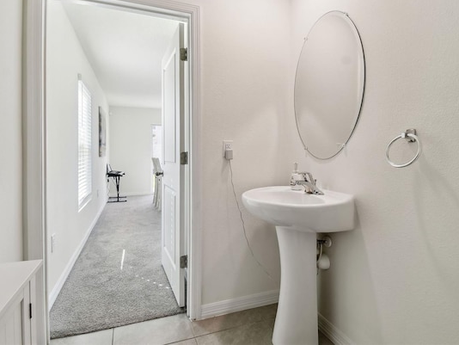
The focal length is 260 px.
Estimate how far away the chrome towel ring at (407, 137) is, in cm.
107.1
